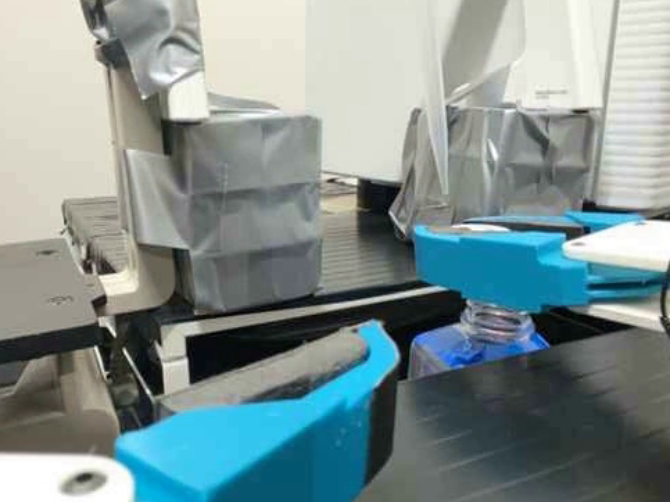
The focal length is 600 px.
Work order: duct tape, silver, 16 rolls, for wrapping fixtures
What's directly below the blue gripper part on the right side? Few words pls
a clear, threaded bottle neck

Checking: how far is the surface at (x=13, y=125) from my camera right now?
Roughly 97.8 cm.

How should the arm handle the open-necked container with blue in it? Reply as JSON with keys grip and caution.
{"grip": "hold gently and keep upright", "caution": "don't squeeze or tip it, the neck looks uncapped"}

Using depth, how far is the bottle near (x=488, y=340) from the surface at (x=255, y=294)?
Roughly 13.8 cm.

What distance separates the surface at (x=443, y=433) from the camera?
Roughly 23.8 cm.

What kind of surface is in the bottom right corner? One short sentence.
It's a flat, black surface with a slight sheen.

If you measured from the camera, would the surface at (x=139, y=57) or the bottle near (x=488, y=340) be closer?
The surface at (x=139, y=57).

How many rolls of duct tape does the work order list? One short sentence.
The work order lists 16 rolls of duct tape.

